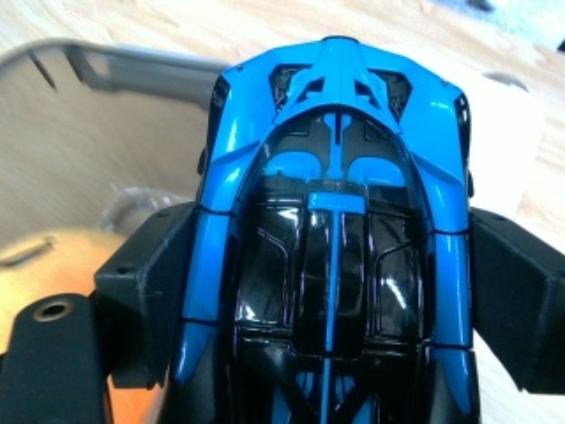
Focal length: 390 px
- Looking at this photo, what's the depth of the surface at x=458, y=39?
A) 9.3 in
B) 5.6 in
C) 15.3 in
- C
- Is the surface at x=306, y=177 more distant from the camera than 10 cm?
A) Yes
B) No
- B
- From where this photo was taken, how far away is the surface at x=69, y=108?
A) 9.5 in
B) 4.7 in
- A
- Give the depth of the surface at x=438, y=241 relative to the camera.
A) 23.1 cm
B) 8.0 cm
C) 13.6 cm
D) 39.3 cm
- B
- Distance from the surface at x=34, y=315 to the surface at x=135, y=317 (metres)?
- 0.015 m
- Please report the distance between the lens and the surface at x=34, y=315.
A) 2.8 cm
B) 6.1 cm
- B
